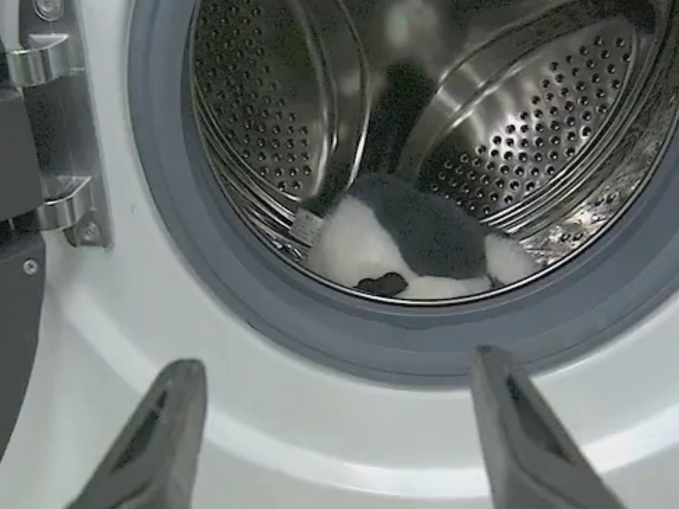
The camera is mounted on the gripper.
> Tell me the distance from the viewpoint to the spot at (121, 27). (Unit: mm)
Looks like 360 mm.
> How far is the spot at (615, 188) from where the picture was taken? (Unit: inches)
Looks like 18.3 in.
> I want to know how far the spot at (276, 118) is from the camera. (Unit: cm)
It's 48.1 cm away.
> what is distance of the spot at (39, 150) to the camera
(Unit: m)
Roughly 0.376 m.
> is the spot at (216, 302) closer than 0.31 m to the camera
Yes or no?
no
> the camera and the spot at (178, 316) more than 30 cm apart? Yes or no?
yes
